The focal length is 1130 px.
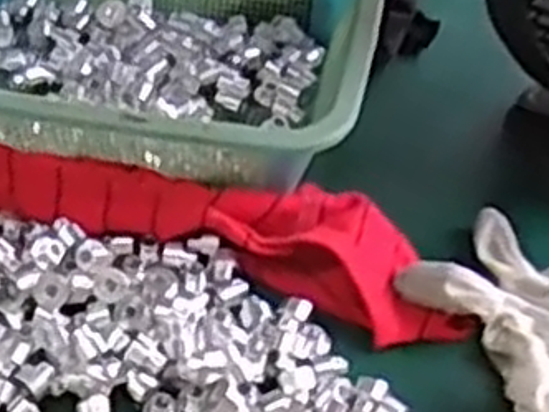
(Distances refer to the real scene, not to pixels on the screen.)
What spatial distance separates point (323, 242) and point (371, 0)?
5.71 inches

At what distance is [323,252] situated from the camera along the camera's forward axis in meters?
0.56

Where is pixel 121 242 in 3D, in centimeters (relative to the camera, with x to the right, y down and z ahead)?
(-7.7, 1.8, 56.7)

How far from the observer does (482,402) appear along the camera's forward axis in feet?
1.74

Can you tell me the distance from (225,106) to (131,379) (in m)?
0.19

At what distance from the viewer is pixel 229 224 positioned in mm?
560

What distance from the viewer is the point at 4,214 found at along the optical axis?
1.885 ft

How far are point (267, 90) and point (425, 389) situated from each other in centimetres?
20.7

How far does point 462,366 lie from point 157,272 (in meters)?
0.15

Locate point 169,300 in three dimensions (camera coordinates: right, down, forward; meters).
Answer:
(-0.050, 0.045, 0.532)

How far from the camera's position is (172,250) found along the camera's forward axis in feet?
1.86

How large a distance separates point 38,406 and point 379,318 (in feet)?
0.55

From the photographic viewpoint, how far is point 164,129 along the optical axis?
0.54 meters

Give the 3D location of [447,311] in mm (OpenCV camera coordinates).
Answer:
(81, 51, 551)

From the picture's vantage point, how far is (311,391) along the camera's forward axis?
51.6cm

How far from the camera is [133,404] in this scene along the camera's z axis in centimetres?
50.7

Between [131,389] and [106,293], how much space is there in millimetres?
49

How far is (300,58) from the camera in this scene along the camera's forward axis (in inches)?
26.44
